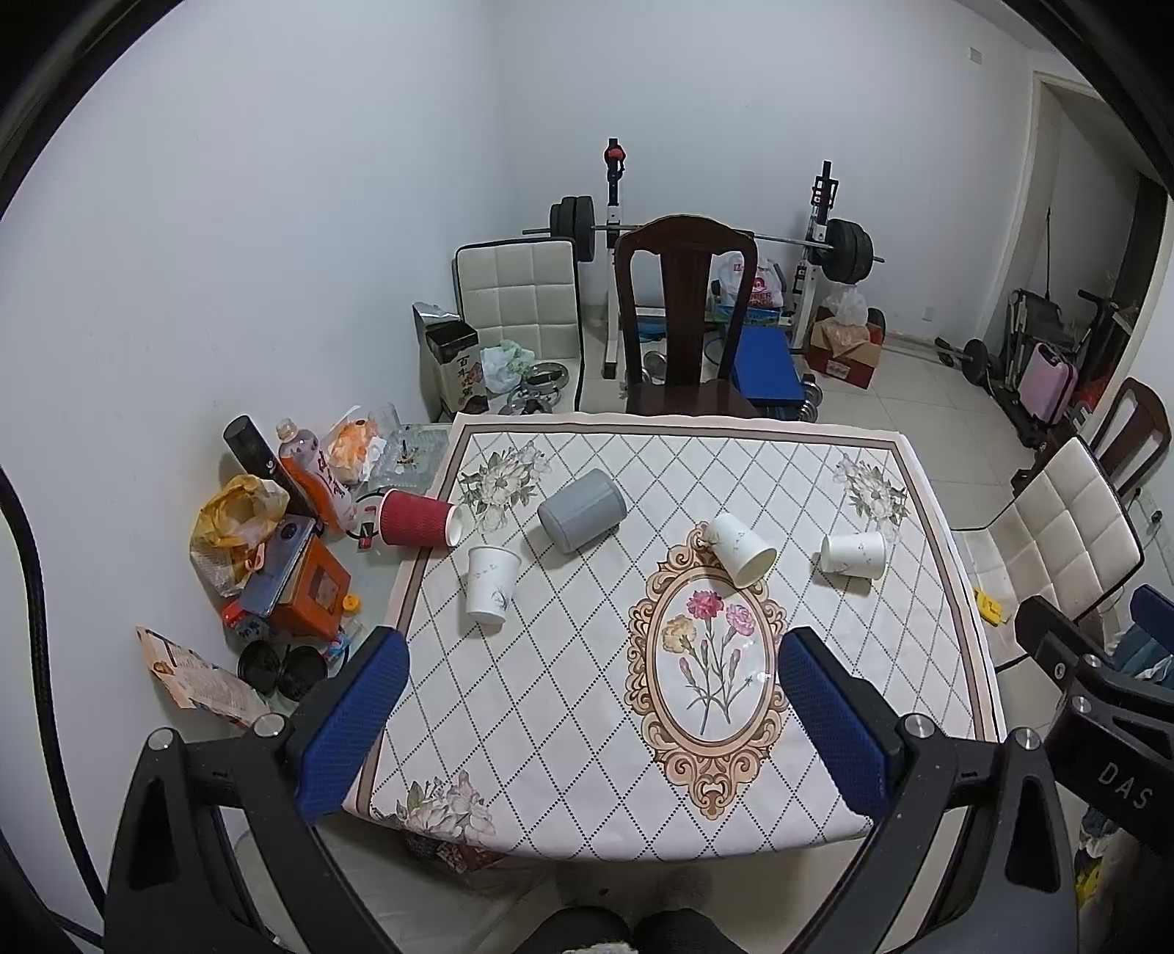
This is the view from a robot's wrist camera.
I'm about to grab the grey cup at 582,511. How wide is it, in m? ~0.118 meters
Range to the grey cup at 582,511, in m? ~0.603 meters
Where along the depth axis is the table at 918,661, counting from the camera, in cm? ~48.6 centimeters
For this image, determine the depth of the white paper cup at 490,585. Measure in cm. ~55.2 centimeters
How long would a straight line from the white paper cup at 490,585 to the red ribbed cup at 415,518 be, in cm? ~16.2 centimeters
